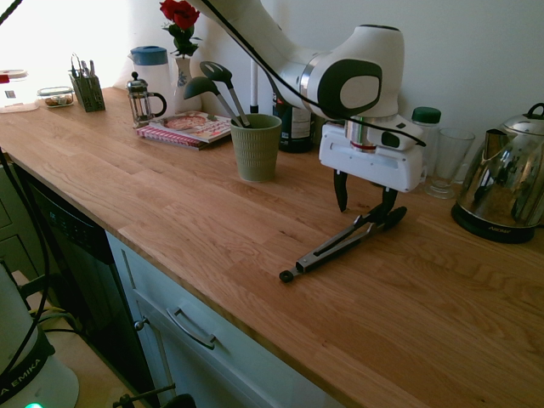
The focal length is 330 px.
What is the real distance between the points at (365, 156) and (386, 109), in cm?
9.5
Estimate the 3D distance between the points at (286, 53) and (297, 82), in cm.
6.6
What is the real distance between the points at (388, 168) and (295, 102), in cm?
19.6
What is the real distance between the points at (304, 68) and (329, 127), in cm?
17.4
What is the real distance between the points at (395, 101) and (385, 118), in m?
0.03
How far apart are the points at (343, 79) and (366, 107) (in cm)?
6.6
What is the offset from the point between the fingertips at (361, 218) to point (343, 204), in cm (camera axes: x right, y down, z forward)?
-3.4, -2.8, 1.3
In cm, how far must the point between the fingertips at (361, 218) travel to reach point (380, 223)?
5.1
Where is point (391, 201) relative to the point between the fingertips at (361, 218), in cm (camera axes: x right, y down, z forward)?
3.8, -3.4, -6.4
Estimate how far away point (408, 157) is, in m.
0.53
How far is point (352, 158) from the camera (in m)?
0.62
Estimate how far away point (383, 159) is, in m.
0.58
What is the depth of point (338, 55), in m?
0.47
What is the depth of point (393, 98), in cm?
53.9
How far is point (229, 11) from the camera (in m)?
0.38
